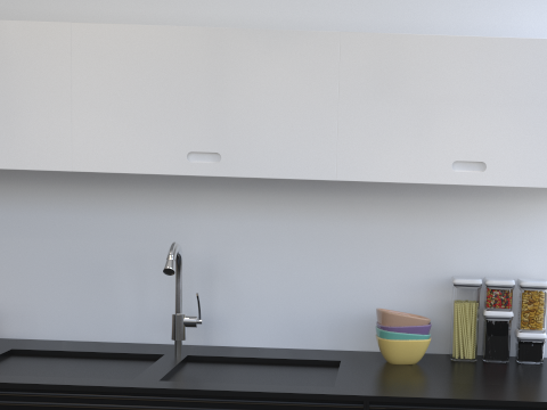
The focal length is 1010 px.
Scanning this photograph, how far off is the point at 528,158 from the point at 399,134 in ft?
1.51

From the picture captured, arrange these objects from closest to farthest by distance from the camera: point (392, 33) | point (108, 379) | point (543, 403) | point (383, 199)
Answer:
1. point (543, 403)
2. point (108, 379)
3. point (392, 33)
4. point (383, 199)

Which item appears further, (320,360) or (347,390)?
(320,360)

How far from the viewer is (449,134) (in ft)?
11.6

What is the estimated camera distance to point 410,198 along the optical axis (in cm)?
389

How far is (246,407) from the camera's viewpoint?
3171mm

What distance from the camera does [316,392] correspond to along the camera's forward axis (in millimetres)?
3154

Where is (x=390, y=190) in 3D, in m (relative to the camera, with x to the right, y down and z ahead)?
(0.45, -0.06, 3.90)

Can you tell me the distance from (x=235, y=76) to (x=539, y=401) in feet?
5.01

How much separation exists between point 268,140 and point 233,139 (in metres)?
0.12

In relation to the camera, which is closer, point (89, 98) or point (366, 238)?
point (89, 98)

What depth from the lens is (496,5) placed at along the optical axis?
12.6 feet

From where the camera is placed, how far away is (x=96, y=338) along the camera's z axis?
13.3 feet

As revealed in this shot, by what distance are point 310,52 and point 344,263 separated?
0.84 meters

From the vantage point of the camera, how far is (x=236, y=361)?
148 inches

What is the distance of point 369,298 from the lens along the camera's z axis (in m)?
3.92

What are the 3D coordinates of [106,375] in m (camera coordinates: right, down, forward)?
(-0.56, 0.58, 3.47)

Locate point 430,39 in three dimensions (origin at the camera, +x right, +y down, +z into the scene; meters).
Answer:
(0.54, -0.57, 3.53)

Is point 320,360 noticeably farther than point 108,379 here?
Yes

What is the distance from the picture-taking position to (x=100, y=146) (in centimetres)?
367

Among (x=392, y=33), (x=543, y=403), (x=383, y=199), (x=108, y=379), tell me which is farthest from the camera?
(x=383, y=199)

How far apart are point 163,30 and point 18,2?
0.73 meters

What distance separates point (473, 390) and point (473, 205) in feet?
2.93
